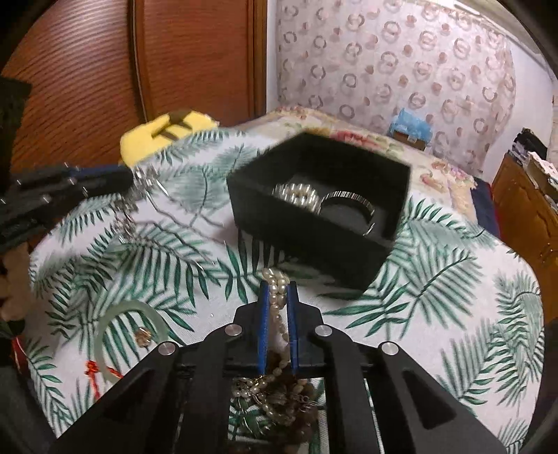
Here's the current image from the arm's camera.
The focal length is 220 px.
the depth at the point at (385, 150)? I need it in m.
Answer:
0.970 m
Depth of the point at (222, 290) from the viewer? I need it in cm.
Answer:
15.3 cm
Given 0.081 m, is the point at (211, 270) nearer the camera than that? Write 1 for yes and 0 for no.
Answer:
0
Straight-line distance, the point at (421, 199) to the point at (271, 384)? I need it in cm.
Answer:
26.0 cm
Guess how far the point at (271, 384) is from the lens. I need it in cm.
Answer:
10.1 cm
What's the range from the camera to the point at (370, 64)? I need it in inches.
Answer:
50.5 in
